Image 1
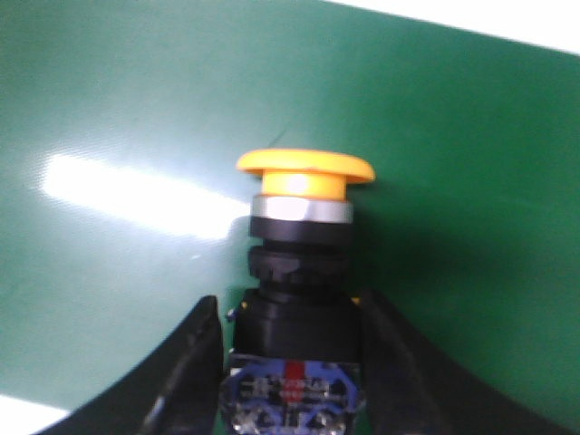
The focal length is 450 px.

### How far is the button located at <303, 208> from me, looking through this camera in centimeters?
11.1 centimeters, roughly.

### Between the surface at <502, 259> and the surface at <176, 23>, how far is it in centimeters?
roughly 13.1 centimeters

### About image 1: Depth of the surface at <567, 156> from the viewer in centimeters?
It's roughly 14.5 centimeters from the lens.

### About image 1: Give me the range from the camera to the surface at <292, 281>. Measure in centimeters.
Looks like 10.9 centimeters.

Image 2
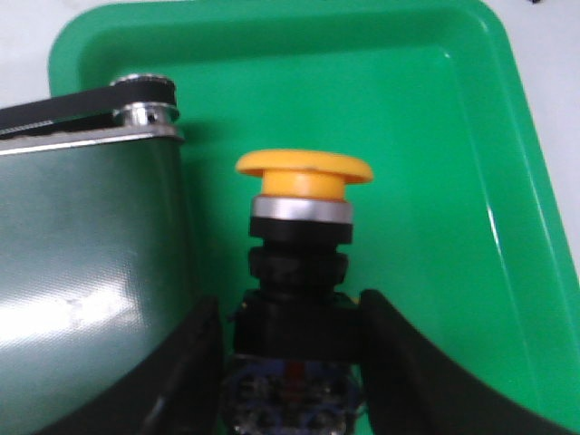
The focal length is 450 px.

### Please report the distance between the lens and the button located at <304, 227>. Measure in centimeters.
Approximately 11.2 centimeters.

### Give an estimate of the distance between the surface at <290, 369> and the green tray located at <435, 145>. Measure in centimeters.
22.5 centimeters

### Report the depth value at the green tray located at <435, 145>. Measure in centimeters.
It's roughly 29.4 centimeters from the lens.

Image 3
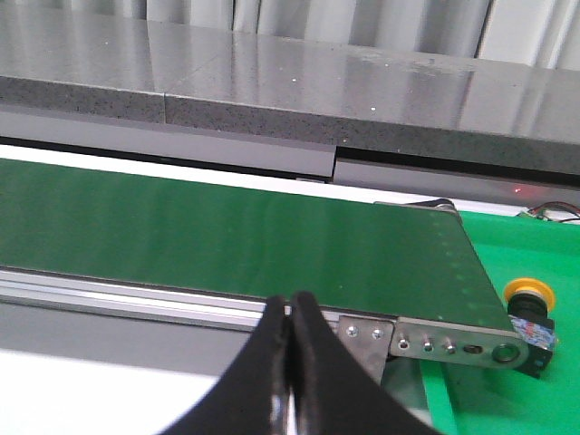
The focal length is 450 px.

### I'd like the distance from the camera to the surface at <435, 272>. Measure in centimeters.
The camera is 32.2 centimeters from the surface at <435, 272>.

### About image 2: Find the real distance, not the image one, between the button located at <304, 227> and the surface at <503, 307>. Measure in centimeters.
roughly 22.2 centimeters

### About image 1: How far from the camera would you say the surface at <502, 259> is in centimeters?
That's 14.4 centimeters.

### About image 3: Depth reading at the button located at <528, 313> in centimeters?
It's 35.0 centimeters away.

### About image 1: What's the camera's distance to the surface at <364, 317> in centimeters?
The camera is 10.6 centimeters from the surface at <364, 317>.

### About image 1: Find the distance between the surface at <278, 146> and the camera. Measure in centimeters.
Looks like 14.6 centimeters.

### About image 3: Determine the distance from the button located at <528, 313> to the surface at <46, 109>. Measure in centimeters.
Close to 59.6 centimeters.

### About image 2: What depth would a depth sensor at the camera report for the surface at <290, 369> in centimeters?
About 10.7 centimeters.

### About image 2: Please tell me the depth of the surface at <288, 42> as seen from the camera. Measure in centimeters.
Around 27.0 centimeters.

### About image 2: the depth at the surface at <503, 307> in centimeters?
Close to 28.1 centimeters.

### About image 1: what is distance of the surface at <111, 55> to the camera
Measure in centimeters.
The camera is 14.8 centimeters from the surface at <111, 55>.

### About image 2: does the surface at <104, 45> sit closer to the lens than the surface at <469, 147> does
yes

